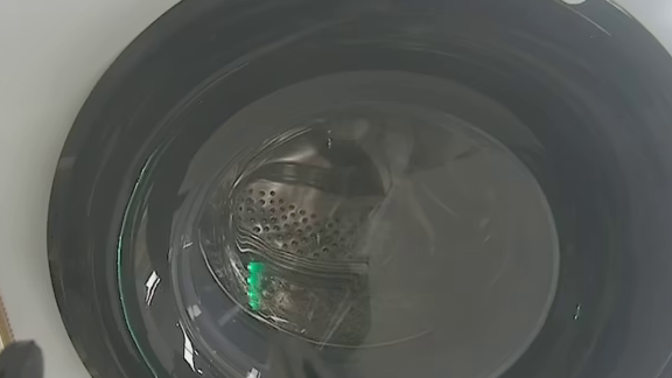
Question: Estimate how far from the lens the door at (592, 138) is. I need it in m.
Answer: approx. 0.392 metres

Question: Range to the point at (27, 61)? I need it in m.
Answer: approx. 0.374 metres

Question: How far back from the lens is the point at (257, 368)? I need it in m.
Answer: approx. 0.512 metres

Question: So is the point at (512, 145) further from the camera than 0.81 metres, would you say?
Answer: no

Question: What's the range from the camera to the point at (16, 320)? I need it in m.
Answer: approx. 0.489 metres

